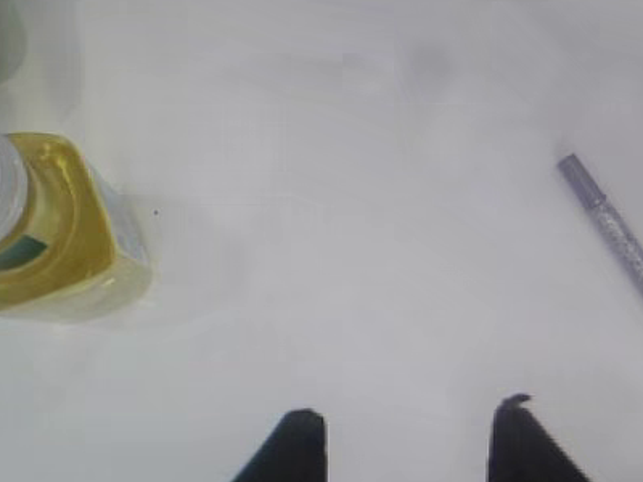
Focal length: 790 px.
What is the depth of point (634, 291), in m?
0.462
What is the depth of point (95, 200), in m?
0.292
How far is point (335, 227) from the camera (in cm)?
43.6
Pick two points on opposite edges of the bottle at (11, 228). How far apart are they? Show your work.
Real span ≈ 6.4 cm
Edge pixels: (4, 313), (20, 134)
Span in the image = sqrt((20 - 4)^2 + (313 - 134)^2) = 180 px
